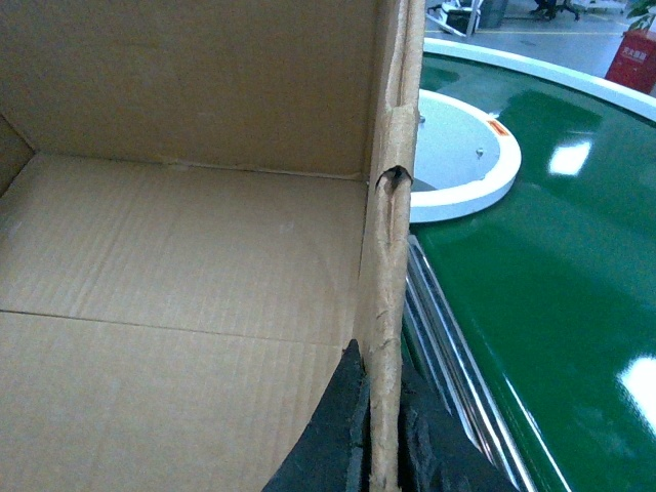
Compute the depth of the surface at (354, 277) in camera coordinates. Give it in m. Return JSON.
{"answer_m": 0.284}
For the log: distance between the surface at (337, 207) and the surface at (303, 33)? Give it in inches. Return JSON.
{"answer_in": 4.9}
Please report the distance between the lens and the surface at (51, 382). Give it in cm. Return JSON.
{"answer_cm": 24.8}
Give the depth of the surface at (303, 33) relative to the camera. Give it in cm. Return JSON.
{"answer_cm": 22.4}
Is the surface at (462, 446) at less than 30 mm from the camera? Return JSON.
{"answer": false}
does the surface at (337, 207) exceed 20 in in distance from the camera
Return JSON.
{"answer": false}
